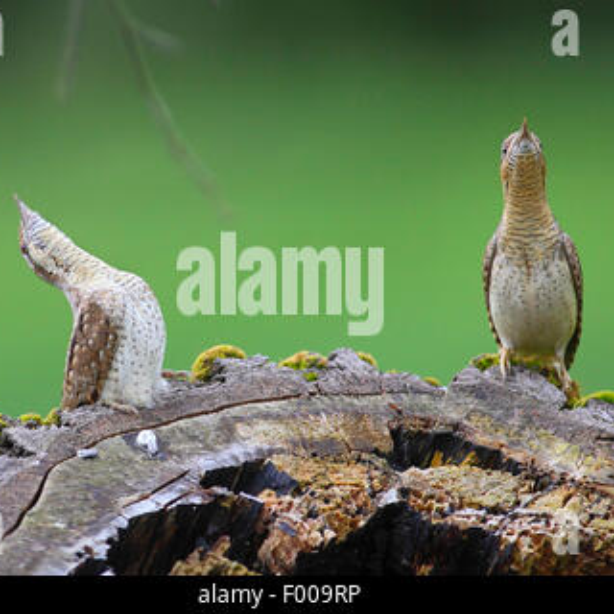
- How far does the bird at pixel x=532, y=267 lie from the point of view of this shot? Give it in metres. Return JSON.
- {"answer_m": 0.968}
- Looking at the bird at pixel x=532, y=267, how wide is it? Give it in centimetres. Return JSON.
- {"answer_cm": 5.3}
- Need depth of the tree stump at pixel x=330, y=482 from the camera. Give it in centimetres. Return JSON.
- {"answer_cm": 78.5}
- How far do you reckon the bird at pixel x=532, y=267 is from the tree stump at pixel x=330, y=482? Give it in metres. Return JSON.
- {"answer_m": 0.241}
